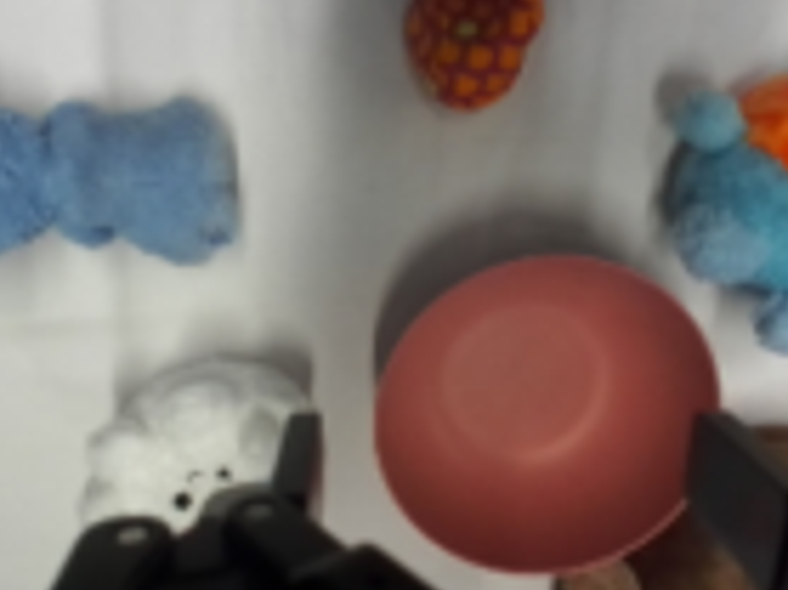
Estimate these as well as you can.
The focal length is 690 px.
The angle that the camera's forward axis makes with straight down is 14 deg.
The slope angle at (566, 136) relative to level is 0 deg.
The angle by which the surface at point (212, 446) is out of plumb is 70 deg.
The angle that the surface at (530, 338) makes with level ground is 0 deg.
